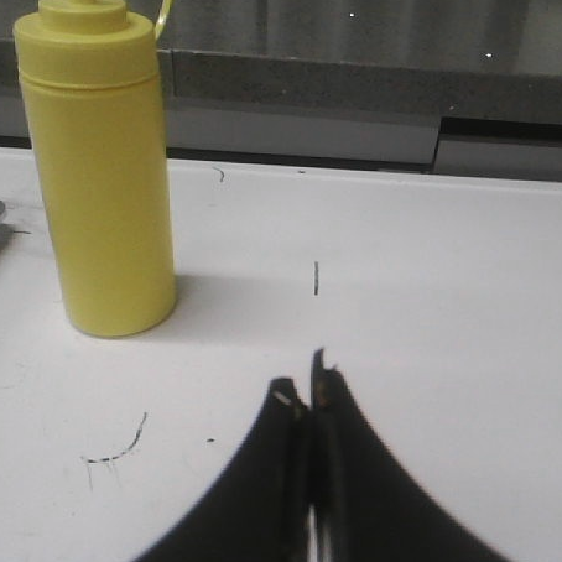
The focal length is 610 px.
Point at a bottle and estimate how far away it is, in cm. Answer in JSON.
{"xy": [100, 172], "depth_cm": 28.5}
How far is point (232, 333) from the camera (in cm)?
35.1
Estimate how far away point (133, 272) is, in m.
0.323
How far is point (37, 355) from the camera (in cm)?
32.7
